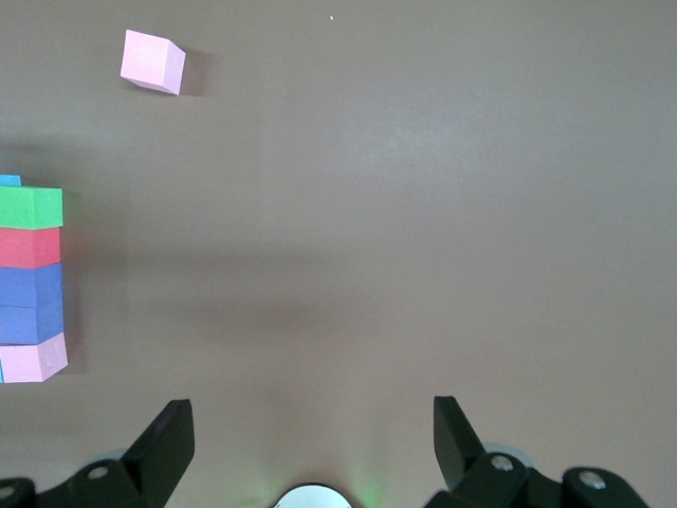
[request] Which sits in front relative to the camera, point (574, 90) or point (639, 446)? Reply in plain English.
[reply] For point (574, 90) versus point (639, 446), closer to the camera is point (574, 90).
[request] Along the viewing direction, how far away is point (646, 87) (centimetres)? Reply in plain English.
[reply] From the lens, point (646, 87) is about 61.0 centimetres away.
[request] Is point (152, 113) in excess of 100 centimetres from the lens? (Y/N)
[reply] N
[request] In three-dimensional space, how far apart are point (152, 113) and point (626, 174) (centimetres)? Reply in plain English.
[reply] Between point (152, 113) and point (626, 174), the distance is 74.0 centimetres.
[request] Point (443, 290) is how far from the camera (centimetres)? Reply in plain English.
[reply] The camera depth at point (443, 290) is 66.6 centimetres.
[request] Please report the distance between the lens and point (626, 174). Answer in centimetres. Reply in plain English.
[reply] Looking through the camera, point (626, 174) is about 63.1 centimetres away.
